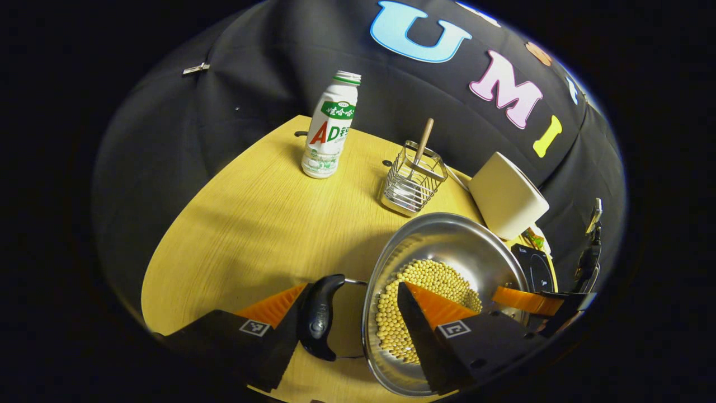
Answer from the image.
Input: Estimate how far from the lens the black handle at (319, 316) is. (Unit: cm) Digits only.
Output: 9.3
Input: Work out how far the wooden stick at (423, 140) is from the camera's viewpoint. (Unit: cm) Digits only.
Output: 29.5
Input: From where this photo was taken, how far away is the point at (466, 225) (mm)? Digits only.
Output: 225
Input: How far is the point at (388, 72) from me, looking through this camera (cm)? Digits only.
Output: 41.2
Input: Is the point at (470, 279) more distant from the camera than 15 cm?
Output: Yes
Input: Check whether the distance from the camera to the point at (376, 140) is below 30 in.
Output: Yes
